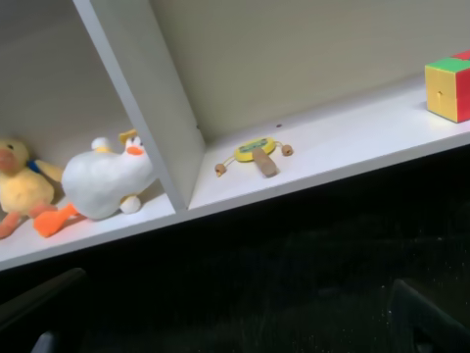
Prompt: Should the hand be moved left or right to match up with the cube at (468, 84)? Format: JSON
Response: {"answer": "right"}

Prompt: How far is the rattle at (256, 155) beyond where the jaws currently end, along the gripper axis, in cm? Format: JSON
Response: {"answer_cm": 26.1}

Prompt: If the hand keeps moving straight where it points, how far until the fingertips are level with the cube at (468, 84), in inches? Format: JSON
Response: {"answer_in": 8.7}

